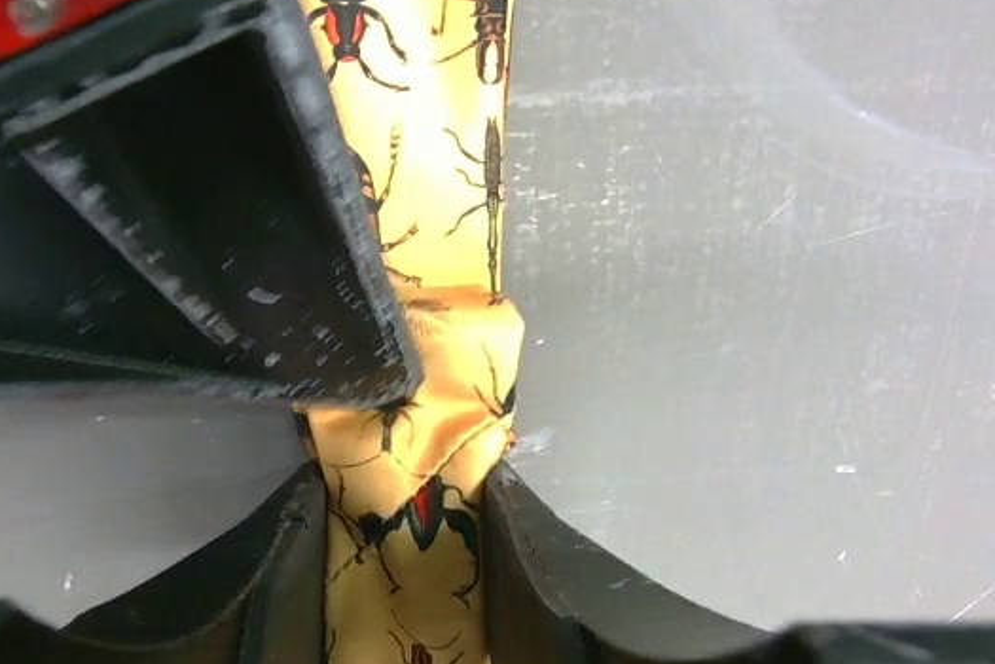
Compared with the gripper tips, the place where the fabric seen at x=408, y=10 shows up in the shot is higher.
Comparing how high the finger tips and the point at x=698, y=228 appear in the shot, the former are lower.
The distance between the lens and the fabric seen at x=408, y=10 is 11.4 cm.
